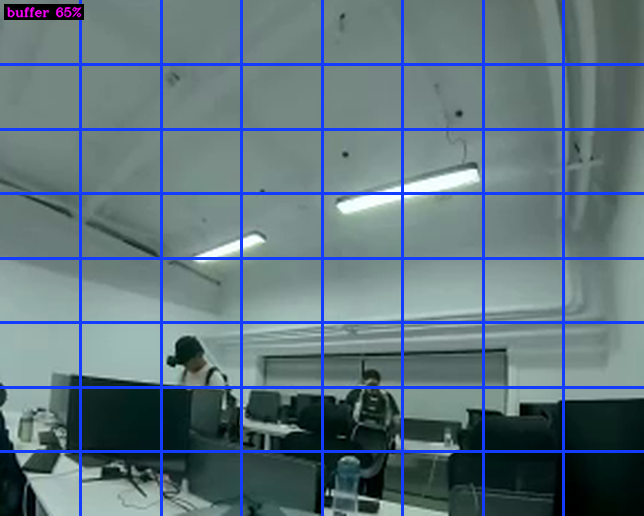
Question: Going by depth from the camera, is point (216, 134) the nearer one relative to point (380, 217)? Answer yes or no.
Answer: Yes.

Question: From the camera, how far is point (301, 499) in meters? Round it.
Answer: Approximately 0.8 m.

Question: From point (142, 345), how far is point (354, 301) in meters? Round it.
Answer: Approximately 3.1 m.

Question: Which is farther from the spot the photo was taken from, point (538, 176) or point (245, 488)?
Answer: Point (538, 176).

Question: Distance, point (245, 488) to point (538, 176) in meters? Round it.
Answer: Approximately 3.7 m.

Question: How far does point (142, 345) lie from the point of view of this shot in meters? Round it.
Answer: Approximately 4.4 m.

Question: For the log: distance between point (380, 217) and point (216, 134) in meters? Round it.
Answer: Approximately 2.1 m.

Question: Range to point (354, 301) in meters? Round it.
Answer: Approximately 4.3 m.

